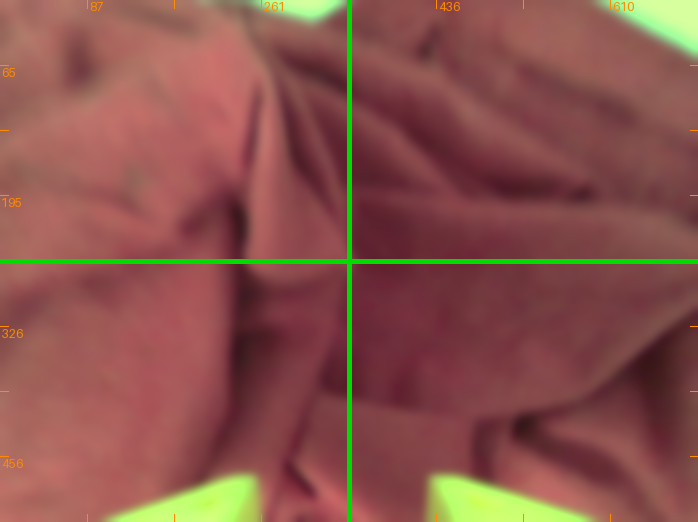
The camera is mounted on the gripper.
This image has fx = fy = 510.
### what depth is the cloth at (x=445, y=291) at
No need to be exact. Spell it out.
Fifteen centimetres

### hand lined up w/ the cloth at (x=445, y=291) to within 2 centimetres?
No

